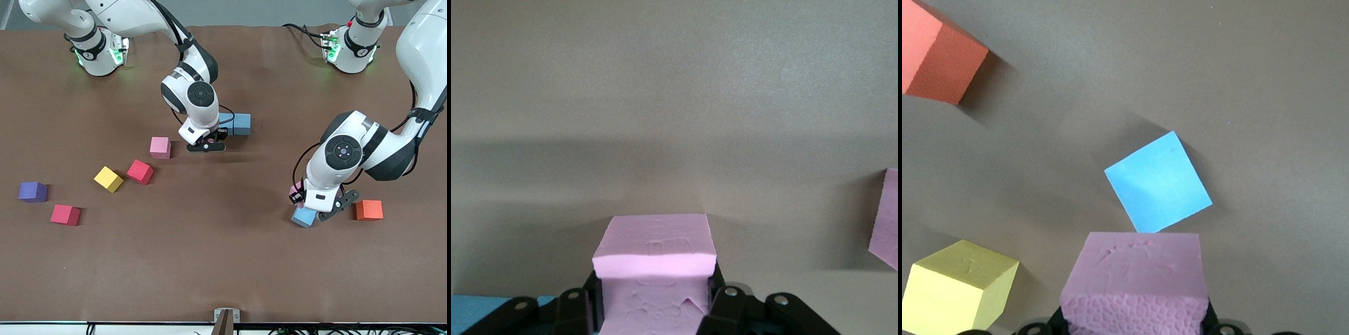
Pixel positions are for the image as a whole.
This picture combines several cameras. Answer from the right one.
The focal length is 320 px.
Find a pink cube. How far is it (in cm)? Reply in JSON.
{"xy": [1133, 308], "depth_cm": 12.7}
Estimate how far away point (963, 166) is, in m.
0.30
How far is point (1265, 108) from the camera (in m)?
0.28
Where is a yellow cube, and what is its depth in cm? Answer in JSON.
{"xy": [957, 289], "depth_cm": 25.2}
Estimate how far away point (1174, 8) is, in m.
0.27
